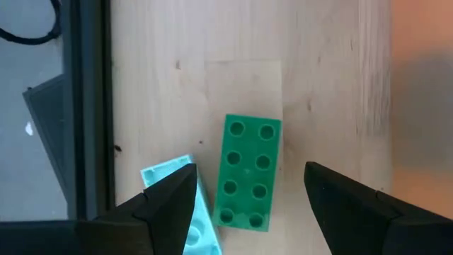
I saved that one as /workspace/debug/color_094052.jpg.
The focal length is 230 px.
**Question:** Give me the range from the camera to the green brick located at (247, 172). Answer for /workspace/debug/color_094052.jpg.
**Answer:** 12.0 centimeters.

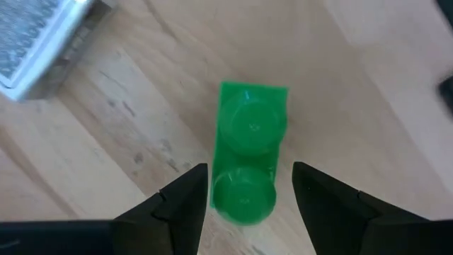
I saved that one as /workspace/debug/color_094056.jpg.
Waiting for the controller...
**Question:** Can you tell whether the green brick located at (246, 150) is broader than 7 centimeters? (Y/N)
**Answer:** N.

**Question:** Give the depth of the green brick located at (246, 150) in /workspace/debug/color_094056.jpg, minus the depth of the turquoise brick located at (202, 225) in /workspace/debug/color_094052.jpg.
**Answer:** -4.0 centimeters.

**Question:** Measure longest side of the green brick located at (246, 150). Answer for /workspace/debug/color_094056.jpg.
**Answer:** 6.1 centimeters.

